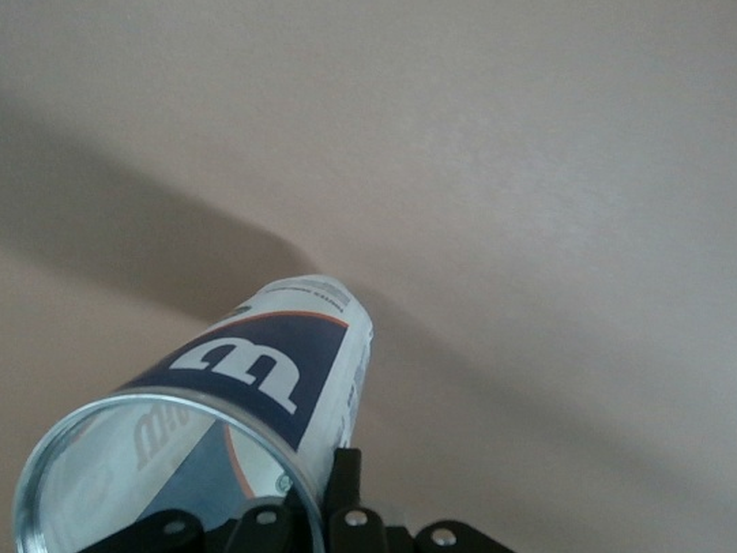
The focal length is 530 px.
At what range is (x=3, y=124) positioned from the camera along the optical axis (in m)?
0.31

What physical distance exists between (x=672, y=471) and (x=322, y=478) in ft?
1.56

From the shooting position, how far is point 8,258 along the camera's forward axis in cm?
33.0

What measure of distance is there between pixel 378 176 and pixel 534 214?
11.6 cm

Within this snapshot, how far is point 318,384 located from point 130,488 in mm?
66

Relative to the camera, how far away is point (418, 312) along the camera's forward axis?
38.6 cm

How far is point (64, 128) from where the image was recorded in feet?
1.02

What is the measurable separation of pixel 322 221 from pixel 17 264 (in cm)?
19.6

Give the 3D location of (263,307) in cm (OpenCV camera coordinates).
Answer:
(-4.0, 1.2, 19.9)

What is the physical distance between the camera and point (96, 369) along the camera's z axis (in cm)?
36.3

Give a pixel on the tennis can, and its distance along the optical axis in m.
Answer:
[263, 376], 0.141 m

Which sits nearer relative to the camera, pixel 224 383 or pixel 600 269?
pixel 224 383

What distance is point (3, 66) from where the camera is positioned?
29.6 centimetres

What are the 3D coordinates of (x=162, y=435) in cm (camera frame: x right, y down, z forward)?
(-6.9, 5.4, 17.4)

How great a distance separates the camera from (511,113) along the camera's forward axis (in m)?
0.35

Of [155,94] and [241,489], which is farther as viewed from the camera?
[155,94]

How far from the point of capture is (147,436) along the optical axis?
0.17 m

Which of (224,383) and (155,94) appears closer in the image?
(224,383)
